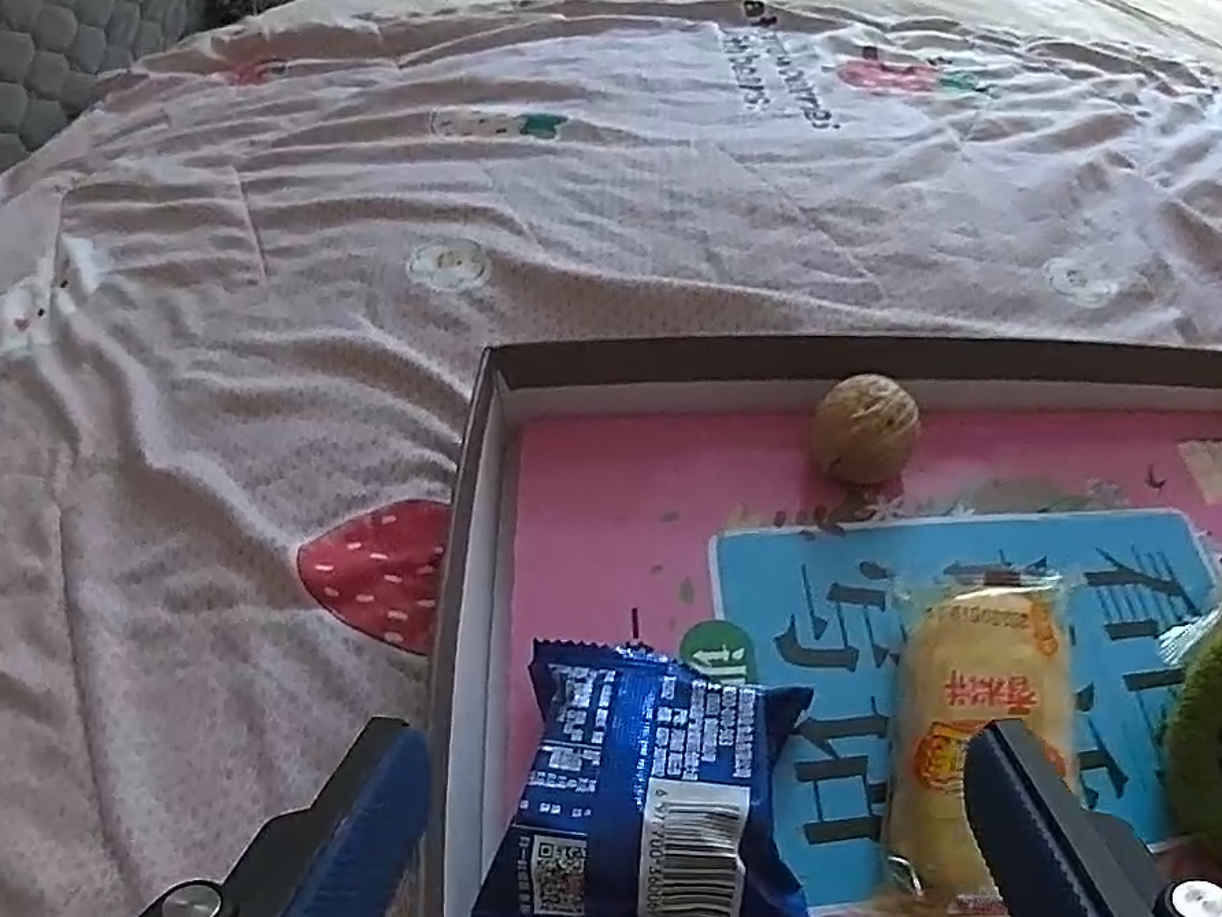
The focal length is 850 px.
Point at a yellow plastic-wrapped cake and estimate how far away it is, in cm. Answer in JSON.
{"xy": [974, 668], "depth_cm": 19.4}
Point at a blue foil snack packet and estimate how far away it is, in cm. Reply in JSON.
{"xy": [644, 808], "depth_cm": 17.1}
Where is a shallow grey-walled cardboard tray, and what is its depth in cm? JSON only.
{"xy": [466, 664], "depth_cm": 20.2}
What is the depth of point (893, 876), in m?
0.185
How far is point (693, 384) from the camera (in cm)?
27.9
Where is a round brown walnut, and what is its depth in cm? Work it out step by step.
Position in the image: (866, 426)
Opposite edges: (843, 485), (884, 376)
Size in pixels = √((884 − 843)² + (485 − 376)²) = 116 px
Actual size ≈ 3.7 cm
Depth = focal length × actual size / size in pixels = 850 × 3.7 / 116 = 27.1 cm
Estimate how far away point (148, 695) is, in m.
0.206
